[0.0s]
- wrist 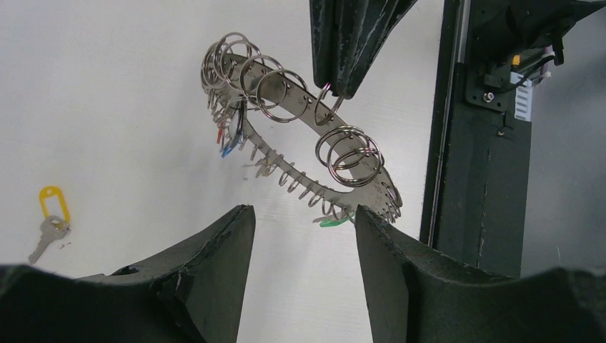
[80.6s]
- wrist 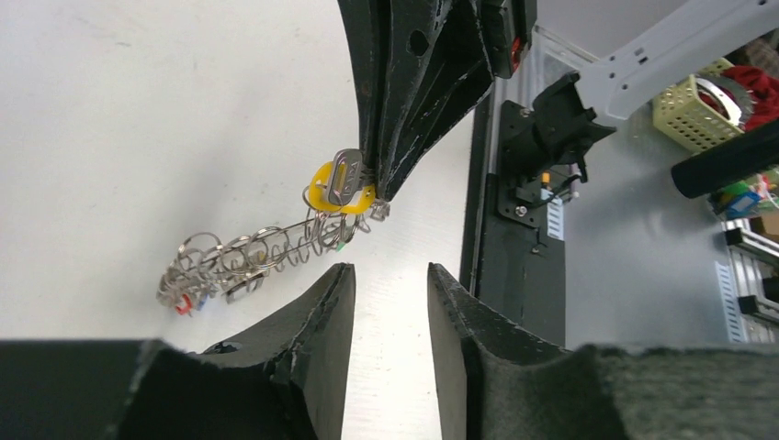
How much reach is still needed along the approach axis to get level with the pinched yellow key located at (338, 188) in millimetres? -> 40
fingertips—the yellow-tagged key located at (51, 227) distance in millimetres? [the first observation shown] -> 332
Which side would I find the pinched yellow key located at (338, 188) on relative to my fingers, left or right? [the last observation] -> left
